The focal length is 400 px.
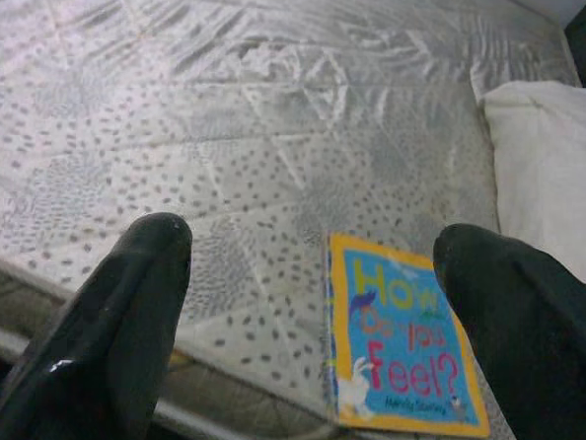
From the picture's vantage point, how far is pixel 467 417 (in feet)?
1.255

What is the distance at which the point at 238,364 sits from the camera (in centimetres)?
33.8

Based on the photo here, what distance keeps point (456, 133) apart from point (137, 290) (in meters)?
0.707

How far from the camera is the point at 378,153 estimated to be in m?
0.567

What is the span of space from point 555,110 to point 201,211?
1.790 ft

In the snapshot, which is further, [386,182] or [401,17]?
[401,17]

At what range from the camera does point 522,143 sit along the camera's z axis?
588mm

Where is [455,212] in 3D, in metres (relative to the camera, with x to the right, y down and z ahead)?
(0.230, -0.010, 0.563)

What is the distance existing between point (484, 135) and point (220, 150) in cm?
50.5

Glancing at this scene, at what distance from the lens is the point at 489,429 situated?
0.384m

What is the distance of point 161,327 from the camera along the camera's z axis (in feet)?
0.267

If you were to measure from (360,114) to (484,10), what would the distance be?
0.784 m

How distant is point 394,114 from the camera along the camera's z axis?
0.642 m

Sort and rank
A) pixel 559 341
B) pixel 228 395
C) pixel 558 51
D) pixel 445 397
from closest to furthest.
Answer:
1. pixel 559 341
2. pixel 228 395
3. pixel 445 397
4. pixel 558 51

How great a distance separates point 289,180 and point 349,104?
209 mm

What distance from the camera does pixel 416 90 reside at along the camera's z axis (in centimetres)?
71.8

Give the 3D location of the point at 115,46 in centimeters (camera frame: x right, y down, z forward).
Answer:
(-22.4, -21.9, 50.1)

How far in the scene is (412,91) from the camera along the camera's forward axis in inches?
27.92

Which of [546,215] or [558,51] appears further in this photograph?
[558,51]

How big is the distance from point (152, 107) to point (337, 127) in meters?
0.250

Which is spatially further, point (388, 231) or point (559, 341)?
point (388, 231)

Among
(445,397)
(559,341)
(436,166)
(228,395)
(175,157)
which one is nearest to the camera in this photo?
(559,341)

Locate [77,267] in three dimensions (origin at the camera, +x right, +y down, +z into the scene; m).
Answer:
(-0.181, 0.040, 0.335)
